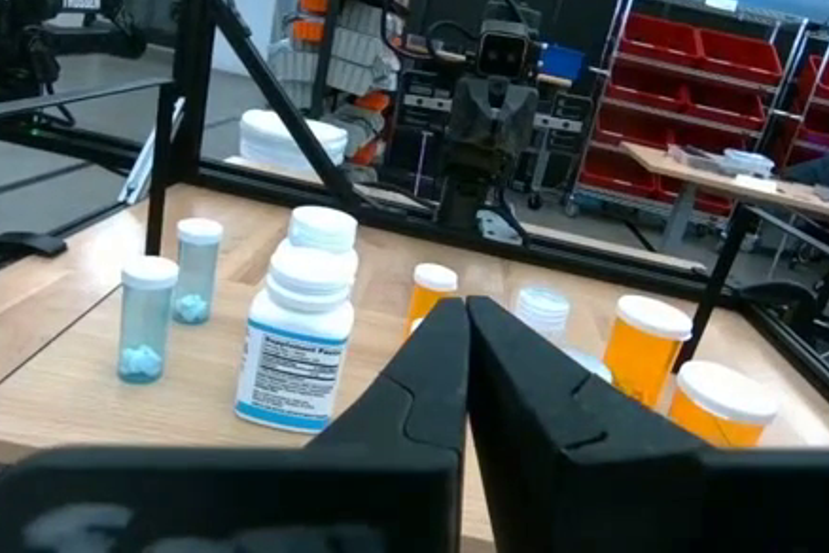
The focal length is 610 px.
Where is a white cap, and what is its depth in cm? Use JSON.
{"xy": [729, 394], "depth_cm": 29.2}
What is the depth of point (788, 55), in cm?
431.3
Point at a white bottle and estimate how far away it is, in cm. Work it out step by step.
Position in the image: (299, 313)
Endpoints: (276, 427), (316, 250)
Size in the image = √((316 − 276)² + (427 − 250)²) = 181 px
Physical size ≈ 8.8 cm
Depth = focal length × physical size / size in the image = 610 × 8.8 / 181 = 29.7 cm
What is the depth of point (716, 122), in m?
4.29
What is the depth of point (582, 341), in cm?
58.2
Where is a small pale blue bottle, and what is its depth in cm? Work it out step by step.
Position in the image: (199, 231)
Endpoints: (195, 325), (200, 219)
Size in the image = √((200 − 195)² + (325 − 219)²) = 106 px
Physical size ≈ 6.6 cm
Depth = focal length × physical size / size in the image = 610 × 6.6 / 106 = 38.0 cm
